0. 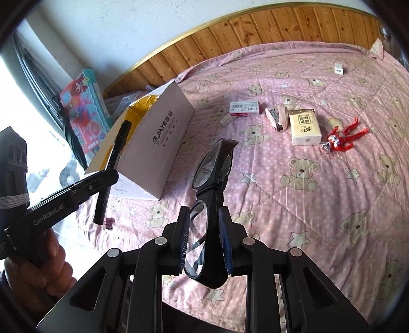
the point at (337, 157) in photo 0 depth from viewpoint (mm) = 185
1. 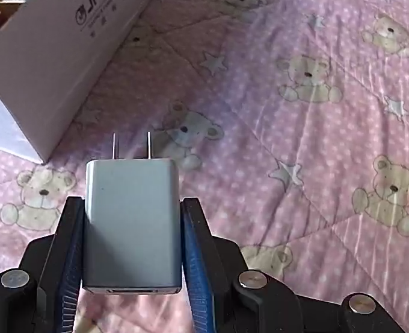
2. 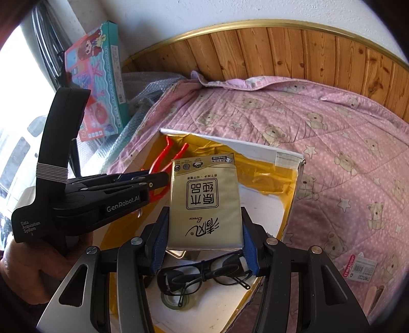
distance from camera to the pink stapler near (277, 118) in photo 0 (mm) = 271
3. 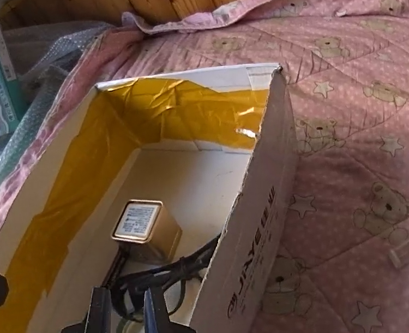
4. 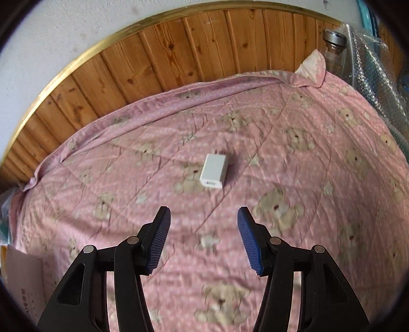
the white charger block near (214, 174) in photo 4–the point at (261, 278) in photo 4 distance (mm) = 143
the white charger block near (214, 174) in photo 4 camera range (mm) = 206
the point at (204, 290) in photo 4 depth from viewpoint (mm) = 138
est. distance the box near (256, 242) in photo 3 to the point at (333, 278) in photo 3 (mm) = 95
